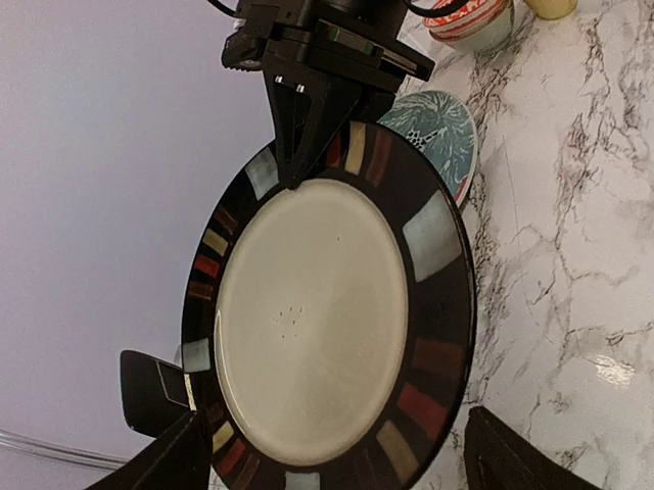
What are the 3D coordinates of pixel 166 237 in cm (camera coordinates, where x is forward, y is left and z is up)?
(57.3, 30.3, 2.6)

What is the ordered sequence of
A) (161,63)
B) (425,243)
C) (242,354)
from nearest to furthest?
(425,243), (242,354), (161,63)

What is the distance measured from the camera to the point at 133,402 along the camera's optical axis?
0.312 m

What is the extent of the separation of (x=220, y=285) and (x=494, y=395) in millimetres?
230

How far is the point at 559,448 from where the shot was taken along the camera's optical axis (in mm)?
182

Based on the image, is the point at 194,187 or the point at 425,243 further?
the point at 194,187

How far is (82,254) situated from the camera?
495 mm

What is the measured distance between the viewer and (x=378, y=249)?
0.152 metres

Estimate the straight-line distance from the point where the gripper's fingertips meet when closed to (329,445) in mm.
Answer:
62

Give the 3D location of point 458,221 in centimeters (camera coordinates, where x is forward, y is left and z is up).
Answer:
(11.1, -4.2, 1.0)

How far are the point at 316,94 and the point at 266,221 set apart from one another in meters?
0.095

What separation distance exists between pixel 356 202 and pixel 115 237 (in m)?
0.533

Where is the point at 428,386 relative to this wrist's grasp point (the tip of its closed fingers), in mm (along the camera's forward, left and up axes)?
(16, -32, 7)

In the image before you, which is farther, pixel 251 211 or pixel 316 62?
pixel 251 211

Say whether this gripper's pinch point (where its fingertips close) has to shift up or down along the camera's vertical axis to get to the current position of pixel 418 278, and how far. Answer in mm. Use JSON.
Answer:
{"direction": "up", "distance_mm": 43}

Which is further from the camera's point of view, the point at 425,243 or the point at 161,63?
the point at 161,63

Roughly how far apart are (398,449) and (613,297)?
0.654 feet

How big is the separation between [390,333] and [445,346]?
3.2 centimetres

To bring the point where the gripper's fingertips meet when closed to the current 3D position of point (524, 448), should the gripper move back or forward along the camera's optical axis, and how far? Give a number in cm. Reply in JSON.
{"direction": "back", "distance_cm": 2.9}

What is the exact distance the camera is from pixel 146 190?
535mm

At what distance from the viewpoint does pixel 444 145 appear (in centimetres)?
34.1

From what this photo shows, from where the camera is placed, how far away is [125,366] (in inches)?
14.82

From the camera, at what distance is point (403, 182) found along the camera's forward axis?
0.447 ft

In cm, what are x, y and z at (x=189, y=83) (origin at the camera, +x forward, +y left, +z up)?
(52.2, 25.4, 29.7)

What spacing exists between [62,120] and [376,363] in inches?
23.89

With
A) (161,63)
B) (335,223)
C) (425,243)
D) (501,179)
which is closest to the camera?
(425,243)

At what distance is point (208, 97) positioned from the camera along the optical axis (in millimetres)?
548
